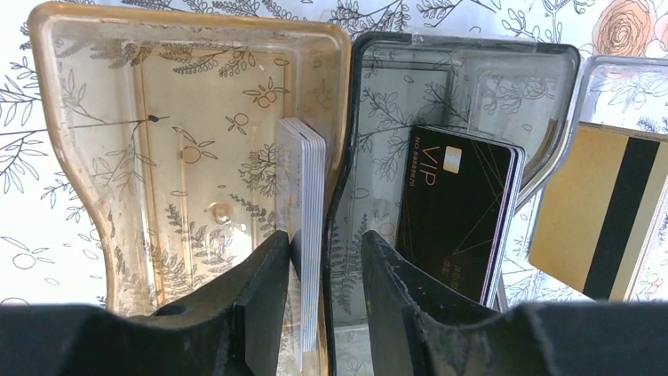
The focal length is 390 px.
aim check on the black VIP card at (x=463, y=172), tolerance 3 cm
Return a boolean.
False

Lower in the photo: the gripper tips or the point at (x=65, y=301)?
The point at (x=65, y=301).

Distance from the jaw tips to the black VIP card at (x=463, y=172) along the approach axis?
1.0 in.

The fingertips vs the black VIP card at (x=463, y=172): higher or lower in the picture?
Lower.

